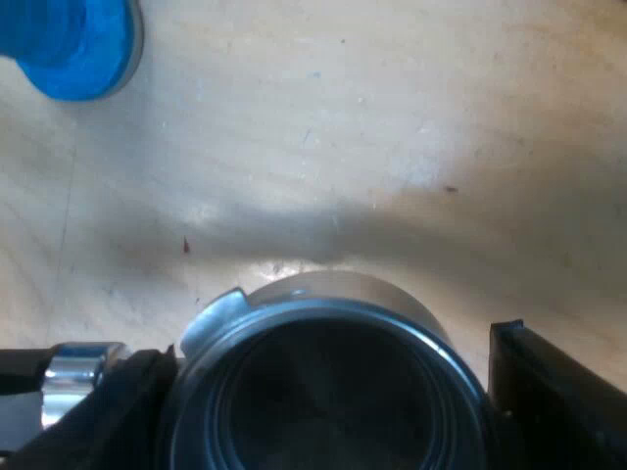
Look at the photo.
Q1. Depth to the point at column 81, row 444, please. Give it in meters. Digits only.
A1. 0.074

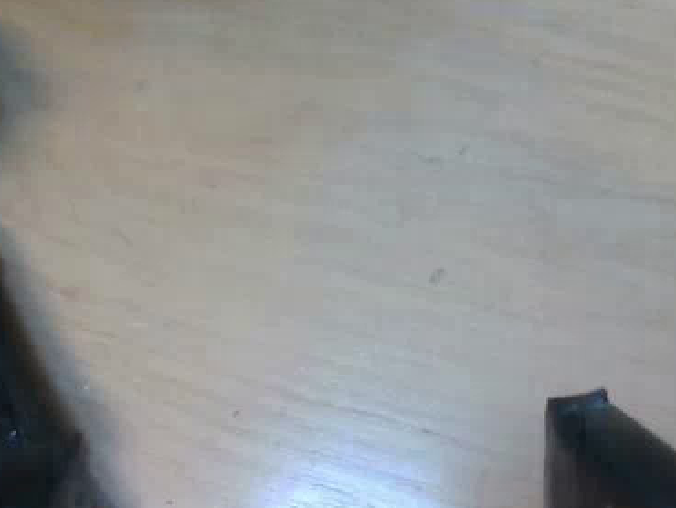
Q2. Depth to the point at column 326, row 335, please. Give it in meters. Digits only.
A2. 0.327

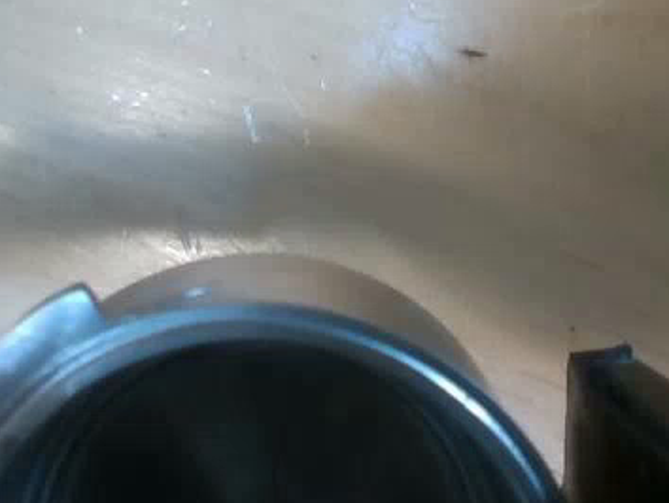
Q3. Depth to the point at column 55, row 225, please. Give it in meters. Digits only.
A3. 0.226

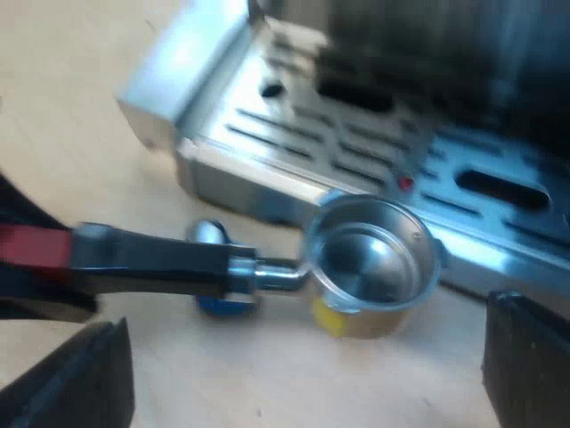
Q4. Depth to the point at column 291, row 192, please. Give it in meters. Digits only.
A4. 0.353

